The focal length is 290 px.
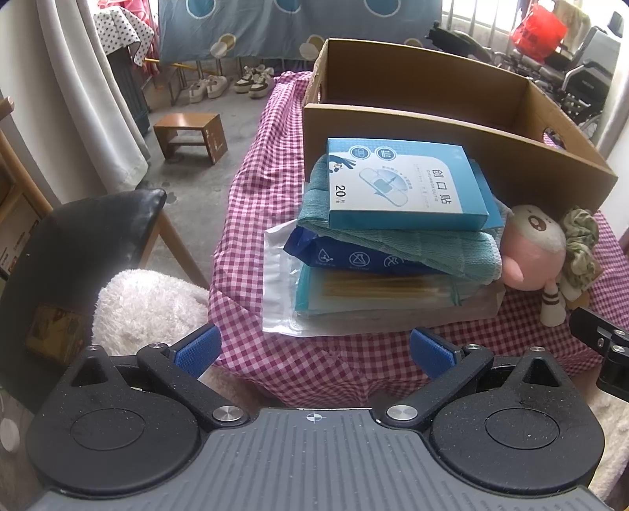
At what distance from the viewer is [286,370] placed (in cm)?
21.3

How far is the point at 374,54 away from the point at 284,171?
257mm

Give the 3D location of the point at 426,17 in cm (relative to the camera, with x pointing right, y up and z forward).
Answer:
(63.0, 137.0, 115.0)

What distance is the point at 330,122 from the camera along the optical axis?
223 mm

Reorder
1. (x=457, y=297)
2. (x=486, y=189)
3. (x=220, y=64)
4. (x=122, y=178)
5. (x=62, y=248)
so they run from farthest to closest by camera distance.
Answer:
(x=220, y=64) → (x=122, y=178) → (x=62, y=248) → (x=457, y=297) → (x=486, y=189)

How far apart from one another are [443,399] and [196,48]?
2050 millimetres

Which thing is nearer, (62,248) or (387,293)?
(387,293)

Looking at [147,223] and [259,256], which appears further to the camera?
[147,223]

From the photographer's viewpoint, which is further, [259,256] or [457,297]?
[259,256]

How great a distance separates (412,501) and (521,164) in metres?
0.290

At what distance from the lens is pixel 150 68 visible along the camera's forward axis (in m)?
1.441

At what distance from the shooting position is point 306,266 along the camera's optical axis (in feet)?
0.806

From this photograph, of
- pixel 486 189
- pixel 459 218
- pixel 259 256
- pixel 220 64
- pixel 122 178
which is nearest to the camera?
pixel 459 218

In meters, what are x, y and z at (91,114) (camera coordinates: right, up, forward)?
(-0.739, 0.479, 0.674)

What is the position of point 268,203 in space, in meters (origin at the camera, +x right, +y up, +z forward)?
(-0.050, 0.060, 0.309)

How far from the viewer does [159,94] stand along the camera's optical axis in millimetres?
1521

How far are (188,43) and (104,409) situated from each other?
204.0 cm

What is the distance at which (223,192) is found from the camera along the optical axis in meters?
1.001

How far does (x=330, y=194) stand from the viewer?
0.581ft

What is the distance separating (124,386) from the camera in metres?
0.063

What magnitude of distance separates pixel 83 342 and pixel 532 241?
0.457m

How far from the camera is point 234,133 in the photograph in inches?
48.74

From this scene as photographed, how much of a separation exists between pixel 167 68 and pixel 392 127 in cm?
202.6
